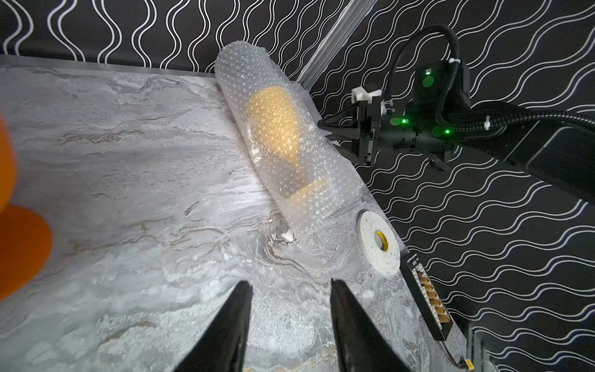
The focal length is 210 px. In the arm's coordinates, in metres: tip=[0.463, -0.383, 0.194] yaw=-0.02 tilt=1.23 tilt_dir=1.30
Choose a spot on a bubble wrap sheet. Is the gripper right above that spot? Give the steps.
Bubble wrap sheet: at (277, 126)
Where the gripper would land: (194, 330)
Offset right in the image ~ 0.042 m
Offset up in the image ~ 0.259 m
Image right, in the arm's axes = (cos(yaw), sin(yaw)) = (cos(-0.02), sin(-0.02)) = (1.000, -0.020)
Image up, in the arm's axes = (-sin(yaw), cos(yaw)) = (0.020, 1.000)
Move = offset right * image right + offset up * image up = 0.042 * (1.000, -0.020) + 0.259 * (0.020, 1.000) = (0.047, 0.258) m
Target = tip + move = (0.463, -0.383) + (0.047, 0.258) = (0.510, -0.125) m
Length of the move = sqrt(0.047**2 + 0.258**2) = 0.262 m
Lined up (within 0.02 m)? 0.262 >= 0.02, so no
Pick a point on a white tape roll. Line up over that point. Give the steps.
White tape roll: at (376, 238)
Where the gripper would land: (194, 330)
Offset right in the image ~ 0.338 m
Offset up in the image ~ 0.171 m
Image right, in the arm's axes = (cos(yaw), sin(yaw)) = (cos(-0.02), sin(-0.02)) = (1.000, -0.020)
Image up, in the arm's axes = (-sin(yaw), cos(yaw)) = (0.020, 1.000)
Move = offset right * image right + offset up * image up = 0.338 * (1.000, -0.020) + 0.171 * (0.020, 1.000) = (0.341, 0.164) m
Target = tip + move = (0.463, -0.383) + (0.341, 0.164) = (0.804, -0.219) m
Length of the move = sqrt(0.341**2 + 0.164**2) = 0.378 m
Lined up before the move (within 0.02 m)? 0.378 >= 0.02, so no
